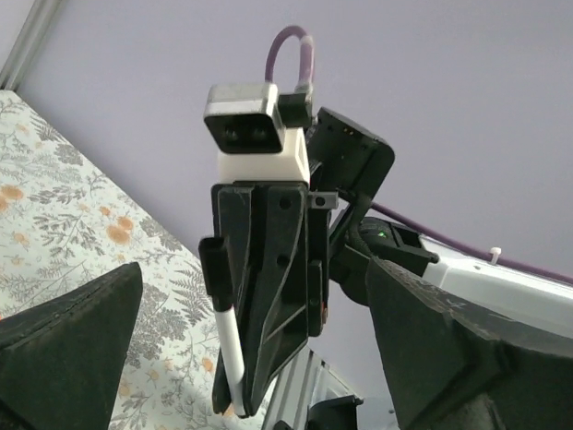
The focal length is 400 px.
The real-world distance between point 424,298 and point 149,139 is approximately 69.8 centimetres.
Measured from the camera, point 39,390 is 7.6 centimetres away.
The vector from point 343,259 to point 39,390 has a length of 25.5 centimetres.
